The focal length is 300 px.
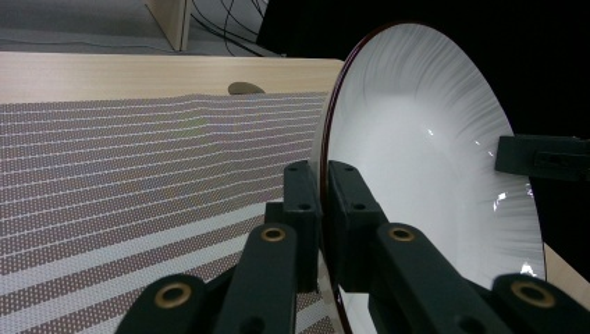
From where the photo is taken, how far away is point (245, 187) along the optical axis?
0.883ft

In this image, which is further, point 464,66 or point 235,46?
point 235,46

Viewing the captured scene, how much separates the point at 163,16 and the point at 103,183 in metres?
1.729

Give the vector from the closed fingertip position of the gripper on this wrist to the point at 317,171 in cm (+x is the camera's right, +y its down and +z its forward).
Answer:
(-0.3, -0.5, -1.5)

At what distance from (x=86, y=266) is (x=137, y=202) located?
0.054m

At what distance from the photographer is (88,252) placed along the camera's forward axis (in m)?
0.189

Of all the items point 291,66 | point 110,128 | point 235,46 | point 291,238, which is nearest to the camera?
point 291,238

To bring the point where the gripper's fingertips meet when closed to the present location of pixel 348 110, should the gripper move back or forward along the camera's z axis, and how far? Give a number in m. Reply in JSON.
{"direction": "forward", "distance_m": 0.050}

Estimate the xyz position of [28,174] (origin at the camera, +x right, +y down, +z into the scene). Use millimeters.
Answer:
(-186, 6, 210)

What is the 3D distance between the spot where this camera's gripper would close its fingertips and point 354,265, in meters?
0.041

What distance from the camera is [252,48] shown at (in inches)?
73.21

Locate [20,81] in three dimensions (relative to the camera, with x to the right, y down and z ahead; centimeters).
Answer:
(-24.0, -7.5, 26.2)

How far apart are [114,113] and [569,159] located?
0.340 m

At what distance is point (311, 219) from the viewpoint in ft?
0.253

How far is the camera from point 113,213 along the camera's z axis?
8.33 inches

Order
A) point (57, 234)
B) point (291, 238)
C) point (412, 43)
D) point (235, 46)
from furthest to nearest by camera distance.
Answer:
point (235, 46), point (57, 234), point (412, 43), point (291, 238)

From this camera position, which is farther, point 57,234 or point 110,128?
point 110,128

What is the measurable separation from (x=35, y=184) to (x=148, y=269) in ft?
0.331

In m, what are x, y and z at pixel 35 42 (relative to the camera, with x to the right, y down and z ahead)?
(-1.128, -0.542, 1.308)

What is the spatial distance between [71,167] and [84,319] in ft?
0.374

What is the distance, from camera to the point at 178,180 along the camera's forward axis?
0.819 feet

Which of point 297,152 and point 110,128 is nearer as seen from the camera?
point 110,128

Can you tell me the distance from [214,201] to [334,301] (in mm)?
182

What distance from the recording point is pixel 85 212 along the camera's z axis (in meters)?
0.205

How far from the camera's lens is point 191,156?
0.272m

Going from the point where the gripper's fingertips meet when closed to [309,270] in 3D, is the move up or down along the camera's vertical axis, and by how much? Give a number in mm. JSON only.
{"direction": "down", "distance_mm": 21}

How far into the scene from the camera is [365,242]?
75 millimetres
